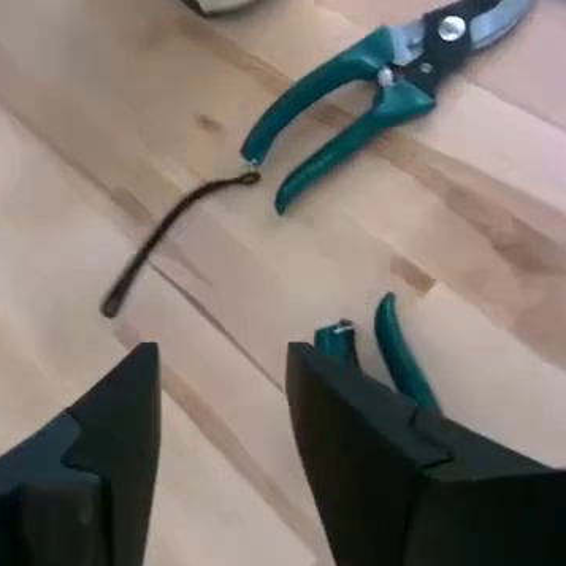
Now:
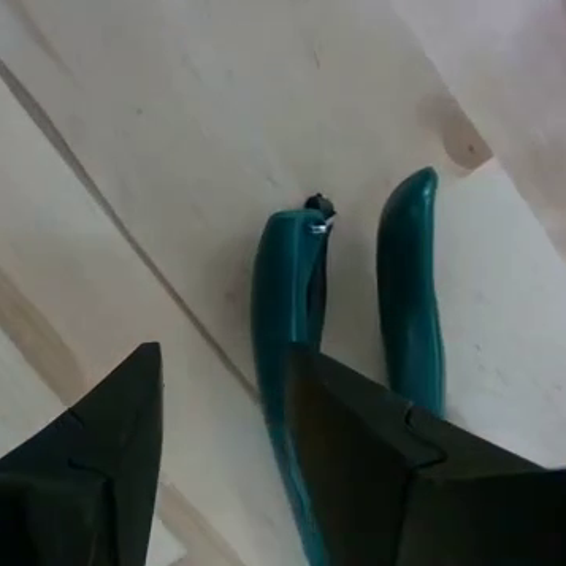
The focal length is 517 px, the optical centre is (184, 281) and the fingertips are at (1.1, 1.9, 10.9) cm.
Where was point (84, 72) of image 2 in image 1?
[220, 284]
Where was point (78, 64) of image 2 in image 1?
[217, 282]
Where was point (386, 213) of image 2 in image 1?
[375, 319]
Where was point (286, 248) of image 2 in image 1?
[324, 342]
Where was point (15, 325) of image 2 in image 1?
[195, 414]
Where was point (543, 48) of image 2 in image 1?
[442, 224]
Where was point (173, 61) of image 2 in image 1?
[260, 270]
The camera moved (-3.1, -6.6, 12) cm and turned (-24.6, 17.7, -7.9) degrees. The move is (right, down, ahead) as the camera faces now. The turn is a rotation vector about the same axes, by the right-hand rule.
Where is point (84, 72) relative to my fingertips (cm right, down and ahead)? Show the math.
Same point in image 1: (220, 284)
Lens distortion: small
Corrected for the turn = (220, 284) rotated by (24.6, -17.7, 7.9) degrees = (67, 37)
Disparity in y = 37 - 72 = -35 px
Pixels from centre = 37 - 281 = -244 px
Depth = (focal length × move down - pixels from centre × move ahead) / disparity = (517 × (-6.6) - (-244) × 12) / (-35) = (-3412.2 - (-2928)) / (-35) = -484.2 / (-35) = 13.8 cm
Right of the camera = (x - centre x) × depth / focal length = (84 - 184) × 13.8 / 517 = -2.7 cm
Down from the camera = (y - centre y) × depth / focal length = (72 - 281) × 13.8 / 517 = -5.6 cm
Offset = (right, down, depth) - fingertips = (-2.7, -5.6, 13.8) - (1.1, 1.9, 10.9) = (-3.8, -7.5, 2.9) cm
Between the fingers? no
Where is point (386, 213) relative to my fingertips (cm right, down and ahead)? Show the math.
Same point in image 1: (375, 319)
Lens distortion: small
Corrected for the turn = (375, 319) rotated by (24.6, -17.7, 7.9) degrees = (220, 108)
Disparity in x = 220 - 386 = -166 px
Pixels from centre = 220 - 184 = 36 px
Depth = (focal length × move right - pixels from centre × move ahead) / disparity = (517 × (-3.1) - 36 × 12) / (-166) = (-1602.7 - 432) / (-166) = -2034.7 / (-166) = 12.3 cm
Right of the camera = (x - centre x) × depth / focal length = (386 - 184) × 12.3 / 517 = 4.8 cm
Down from the camera = (y - centre y) × depth / focal length = (213 - 281) × 12.3 / 517 = -1.6 cm
Offset = (right, down, depth) - fingertips = (4.8, -1.6, 12.3) - (1.1, 1.9, 10.9) = (3.7, -3.5, 1.4) cm
Between the fingers? no
